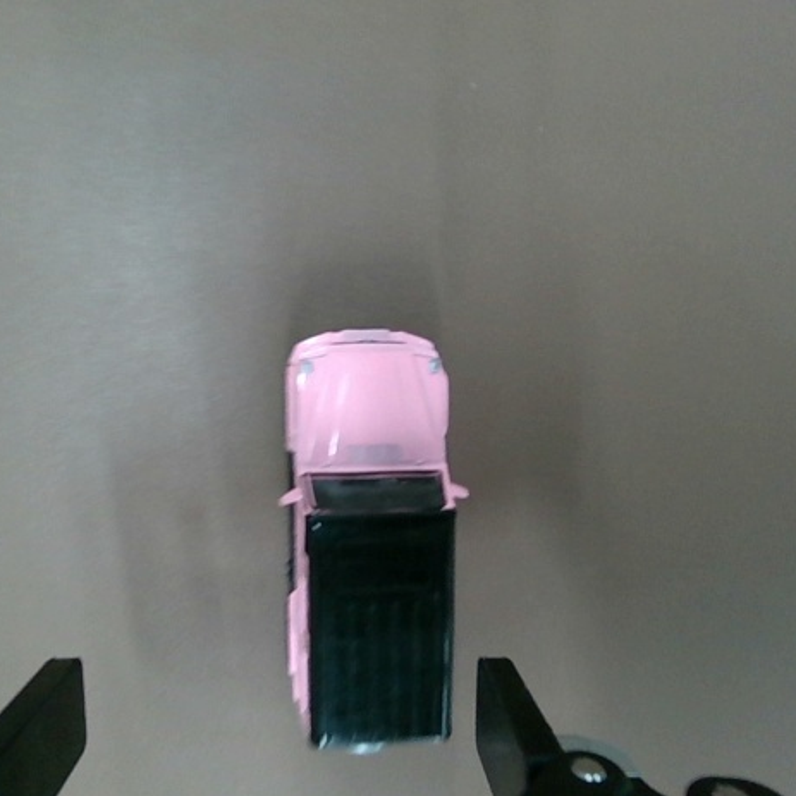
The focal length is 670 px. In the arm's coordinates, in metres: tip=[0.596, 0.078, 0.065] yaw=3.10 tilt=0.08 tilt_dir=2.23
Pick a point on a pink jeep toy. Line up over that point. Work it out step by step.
Pink jeep toy: pixel (370, 559)
Spot straight below the gripper: (283, 571)
Gap right in the picture ≈ 0.025 m
Gap up in the picture ≈ 0.021 m
Picture right, in the arm's axes = (cos(yaw), sin(yaw)) = (cos(3.10), sin(3.10)) = (-0.999, 0.042)
Picture up, in the arm's axes = (-sin(yaw), cos(yaw)) = (-0.042, -0.999)
Move = gap right * picture right + gap up * picture up = 0.025 * (-0.999, 0.042) + 0.021 * (-0.042, -0.999) = (-0.026, -0.020) m
Target = tip + move = (0.596, 0.078) + (-0.026, -0.020) = (0.570, 0.058) m
Length of the move = sqrt((-0.026)^2 + (-0.020)^2) = 0.033 m
Lined up before moving (within 0.02 m)? 0.033 >= 0.02, so no
